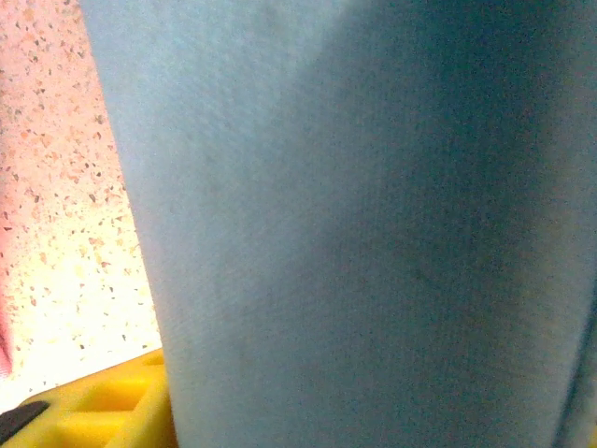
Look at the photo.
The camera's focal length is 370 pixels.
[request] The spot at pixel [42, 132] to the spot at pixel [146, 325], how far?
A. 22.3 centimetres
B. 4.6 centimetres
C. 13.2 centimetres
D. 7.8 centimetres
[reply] D
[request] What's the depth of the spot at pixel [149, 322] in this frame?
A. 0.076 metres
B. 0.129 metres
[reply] B
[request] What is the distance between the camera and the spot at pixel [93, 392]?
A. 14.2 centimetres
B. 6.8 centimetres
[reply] B
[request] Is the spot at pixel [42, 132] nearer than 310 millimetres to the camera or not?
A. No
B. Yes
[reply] B
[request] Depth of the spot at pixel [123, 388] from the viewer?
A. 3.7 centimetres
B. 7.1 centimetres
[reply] B
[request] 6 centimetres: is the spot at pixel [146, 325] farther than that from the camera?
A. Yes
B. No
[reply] A
